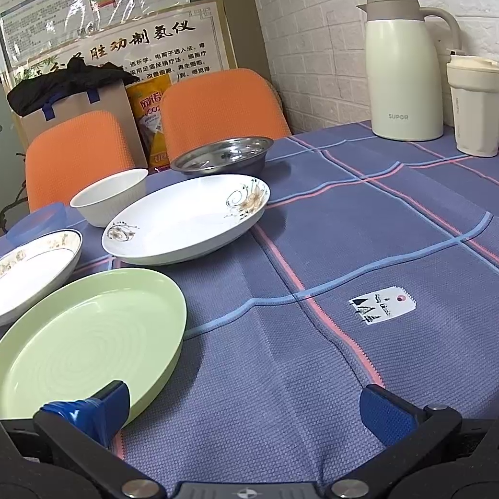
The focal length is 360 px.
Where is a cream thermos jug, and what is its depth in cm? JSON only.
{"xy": [405, 67], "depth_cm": 42.5}
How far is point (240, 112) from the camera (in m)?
0.957
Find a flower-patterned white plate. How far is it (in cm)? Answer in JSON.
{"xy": [187, 218], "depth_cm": 39.9}
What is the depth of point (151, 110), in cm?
118.7
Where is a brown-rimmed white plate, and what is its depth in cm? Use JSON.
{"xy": [19, 278], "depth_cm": 37.3}
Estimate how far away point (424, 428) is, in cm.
7.5
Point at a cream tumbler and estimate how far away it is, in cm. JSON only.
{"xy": [475, 105], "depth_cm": 36.1}
